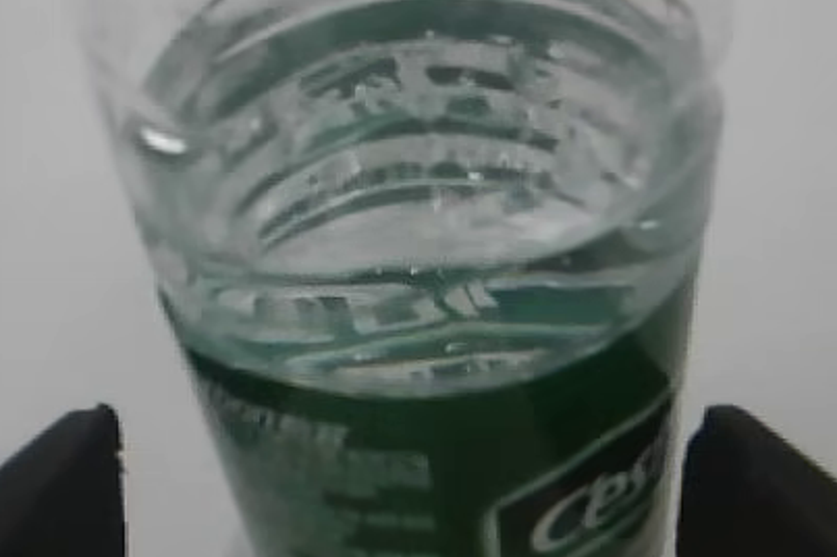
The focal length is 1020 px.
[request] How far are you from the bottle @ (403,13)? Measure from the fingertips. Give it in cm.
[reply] 19.1 cm
